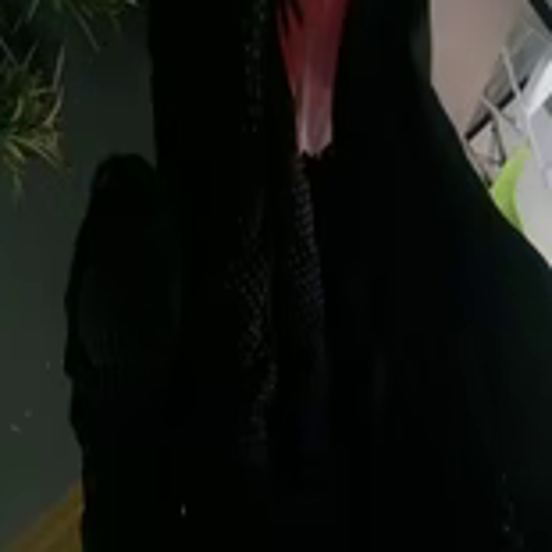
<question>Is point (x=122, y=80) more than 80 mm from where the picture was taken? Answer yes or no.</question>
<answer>yes</answer>
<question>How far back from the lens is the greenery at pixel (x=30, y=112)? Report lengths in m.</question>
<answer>Looks like 0.120 m.</answer>
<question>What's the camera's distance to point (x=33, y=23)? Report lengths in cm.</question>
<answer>Close to 12.3 cm.</answer>
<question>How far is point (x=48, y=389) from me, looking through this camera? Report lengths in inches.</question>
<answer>Point (x=48, y=389) sits about 8.5 in away.</answer>
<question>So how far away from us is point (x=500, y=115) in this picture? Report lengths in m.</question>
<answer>Somewhere near 2.337 m.</answer>
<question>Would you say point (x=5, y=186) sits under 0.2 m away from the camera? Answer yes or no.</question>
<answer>yes</answer>
